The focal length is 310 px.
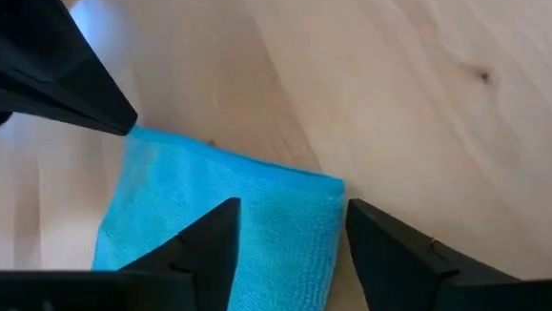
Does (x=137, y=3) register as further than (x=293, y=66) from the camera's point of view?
Yes

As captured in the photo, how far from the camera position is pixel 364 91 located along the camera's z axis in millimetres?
128

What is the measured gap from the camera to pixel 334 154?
129 mm

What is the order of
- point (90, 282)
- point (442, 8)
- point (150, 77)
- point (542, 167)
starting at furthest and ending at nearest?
point (150, 77), point (442, 8), point (542, 167), point (90, 282)

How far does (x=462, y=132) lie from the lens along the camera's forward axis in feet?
0.349

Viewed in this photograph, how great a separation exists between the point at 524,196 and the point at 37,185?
33.2cm

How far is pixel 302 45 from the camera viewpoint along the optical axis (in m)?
0.149

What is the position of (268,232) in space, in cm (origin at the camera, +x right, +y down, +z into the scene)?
(-0.3, 3.3, 13.4)

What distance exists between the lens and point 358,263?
0.309 feet

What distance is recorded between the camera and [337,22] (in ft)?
0.464

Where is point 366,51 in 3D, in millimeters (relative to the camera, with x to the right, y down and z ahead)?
(38, -44, 131)

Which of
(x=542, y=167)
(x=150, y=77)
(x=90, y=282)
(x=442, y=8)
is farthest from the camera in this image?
(x=150, y=77)

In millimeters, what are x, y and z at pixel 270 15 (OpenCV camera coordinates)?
(-3, -74, 163)

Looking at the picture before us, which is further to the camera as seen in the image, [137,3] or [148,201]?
[137,3]

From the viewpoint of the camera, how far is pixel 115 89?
0.153m

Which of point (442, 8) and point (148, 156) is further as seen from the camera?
point (148, 156)

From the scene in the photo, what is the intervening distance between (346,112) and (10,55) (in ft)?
0.464

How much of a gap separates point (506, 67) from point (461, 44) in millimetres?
17

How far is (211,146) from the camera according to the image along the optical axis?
16.2 centimetres

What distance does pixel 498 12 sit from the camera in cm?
10.9

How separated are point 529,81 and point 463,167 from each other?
33mm

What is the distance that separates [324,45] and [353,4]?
21 mm

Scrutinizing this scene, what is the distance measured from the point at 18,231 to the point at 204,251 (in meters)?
0.296
